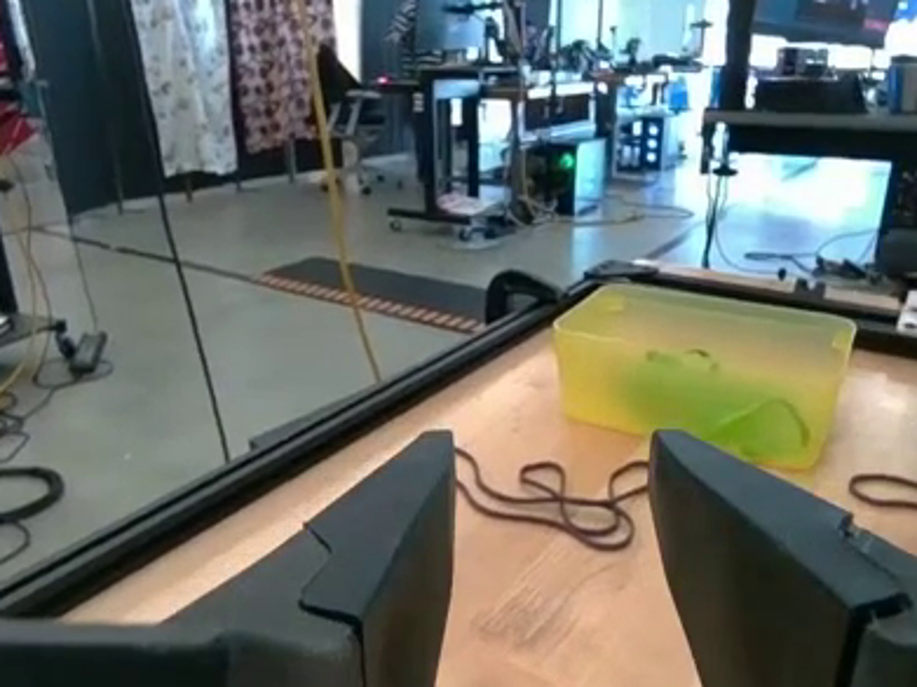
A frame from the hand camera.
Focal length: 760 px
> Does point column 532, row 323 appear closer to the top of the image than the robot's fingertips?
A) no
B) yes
B)
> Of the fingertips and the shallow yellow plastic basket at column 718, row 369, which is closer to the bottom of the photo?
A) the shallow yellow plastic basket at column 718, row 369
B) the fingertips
B)
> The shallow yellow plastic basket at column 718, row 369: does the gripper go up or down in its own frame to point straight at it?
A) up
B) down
B)
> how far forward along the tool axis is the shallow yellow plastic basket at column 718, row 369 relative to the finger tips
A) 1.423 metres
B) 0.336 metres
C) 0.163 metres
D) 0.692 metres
B)
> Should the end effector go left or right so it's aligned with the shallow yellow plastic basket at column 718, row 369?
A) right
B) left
A)
